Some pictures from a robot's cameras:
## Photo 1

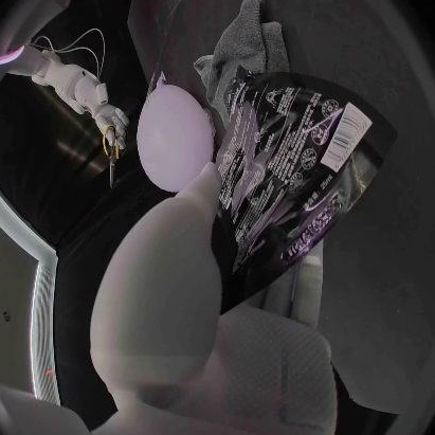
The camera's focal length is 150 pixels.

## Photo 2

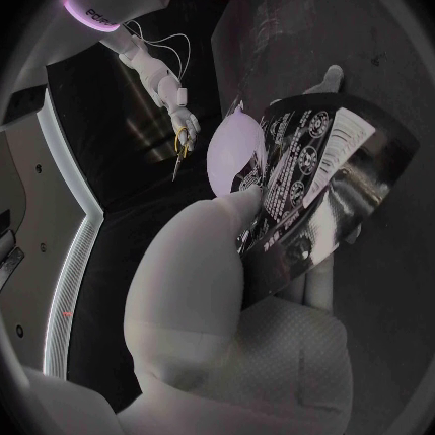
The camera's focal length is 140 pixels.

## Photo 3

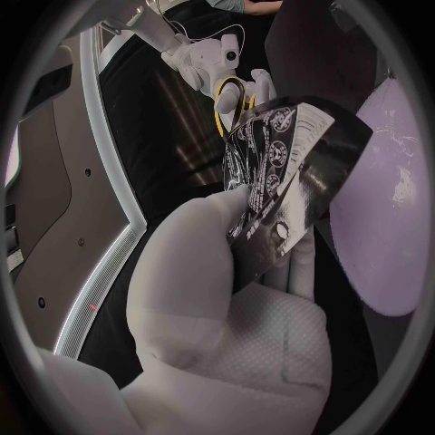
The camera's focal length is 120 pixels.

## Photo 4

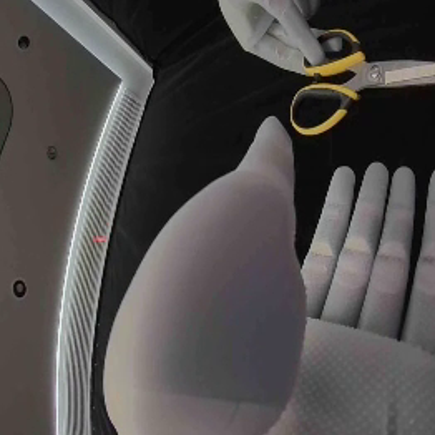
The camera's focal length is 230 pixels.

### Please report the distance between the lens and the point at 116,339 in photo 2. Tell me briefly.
Around 606 mm.

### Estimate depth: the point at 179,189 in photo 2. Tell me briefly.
Somewhere near 1370 mm.

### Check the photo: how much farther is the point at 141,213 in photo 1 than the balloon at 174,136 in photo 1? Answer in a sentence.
The point at 141,213 in photo 1 is farther by 781 mm.

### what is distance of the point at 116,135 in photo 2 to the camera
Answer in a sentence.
Its depth is about 1080 mm.

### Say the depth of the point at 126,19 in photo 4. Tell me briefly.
About 1226 mm.

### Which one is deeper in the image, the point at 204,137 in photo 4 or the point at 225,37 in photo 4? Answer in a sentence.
It would be the point at 225,37 in photo 4.

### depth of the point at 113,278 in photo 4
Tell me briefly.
Approximately 1152 mm.

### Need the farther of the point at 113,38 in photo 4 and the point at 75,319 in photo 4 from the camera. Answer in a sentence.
I'd go with the point at 113,38 in photo 4.

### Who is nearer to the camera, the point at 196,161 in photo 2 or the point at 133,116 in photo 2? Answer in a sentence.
That would be the point at 133,116 in photo 2.

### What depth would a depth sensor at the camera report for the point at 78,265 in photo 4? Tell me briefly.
Looks like 1140 mm.

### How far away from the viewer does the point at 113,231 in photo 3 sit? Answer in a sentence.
It's about 1037 mm away.

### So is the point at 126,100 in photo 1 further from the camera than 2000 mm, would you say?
no

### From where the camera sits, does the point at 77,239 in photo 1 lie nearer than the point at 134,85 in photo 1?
no

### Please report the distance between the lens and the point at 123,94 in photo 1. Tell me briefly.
Maybe 845 mm.

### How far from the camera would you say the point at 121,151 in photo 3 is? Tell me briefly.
1079 mm or so.

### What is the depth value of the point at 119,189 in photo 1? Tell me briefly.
Looks like 1203 mm.

